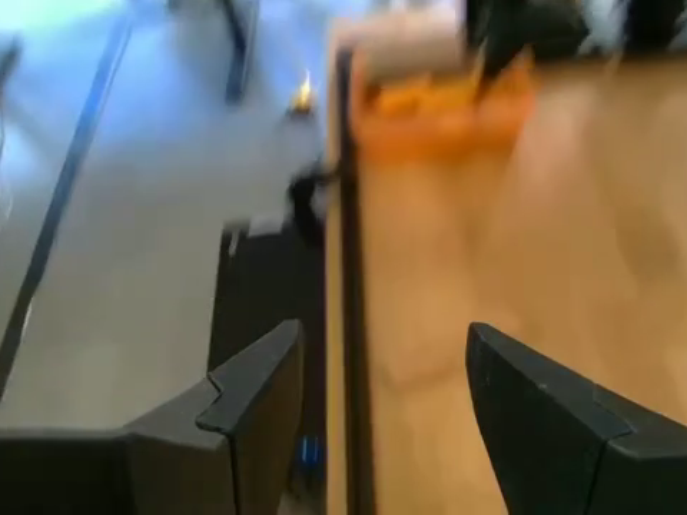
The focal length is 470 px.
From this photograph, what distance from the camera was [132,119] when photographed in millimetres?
2151

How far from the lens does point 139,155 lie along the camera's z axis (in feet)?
6.546

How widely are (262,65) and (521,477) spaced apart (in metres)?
2.356

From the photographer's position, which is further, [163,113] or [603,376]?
[163,113]

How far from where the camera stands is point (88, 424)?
135.8 centimetres

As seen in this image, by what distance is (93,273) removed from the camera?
1.672m

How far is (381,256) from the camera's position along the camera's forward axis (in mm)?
478

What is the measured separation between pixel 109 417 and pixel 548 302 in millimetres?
1357

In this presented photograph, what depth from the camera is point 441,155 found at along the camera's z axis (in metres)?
0.535

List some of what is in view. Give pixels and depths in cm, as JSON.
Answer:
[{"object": "black frame rail", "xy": [352, 288], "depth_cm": 45.2}]

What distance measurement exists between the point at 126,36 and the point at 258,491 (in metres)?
3.064

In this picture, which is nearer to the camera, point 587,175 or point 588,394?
point 588,394

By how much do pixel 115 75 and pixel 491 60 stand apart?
2.508 m

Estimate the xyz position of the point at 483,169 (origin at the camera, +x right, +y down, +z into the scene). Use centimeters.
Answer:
(15.5, -9.8, 51.4)

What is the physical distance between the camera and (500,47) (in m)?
0.382

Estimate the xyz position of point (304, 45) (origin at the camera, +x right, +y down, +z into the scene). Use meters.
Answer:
(-0.189, -1.017, 2.220)

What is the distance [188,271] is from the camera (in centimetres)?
159.7

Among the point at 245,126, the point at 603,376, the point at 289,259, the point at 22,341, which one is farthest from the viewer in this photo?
the point at 245,126
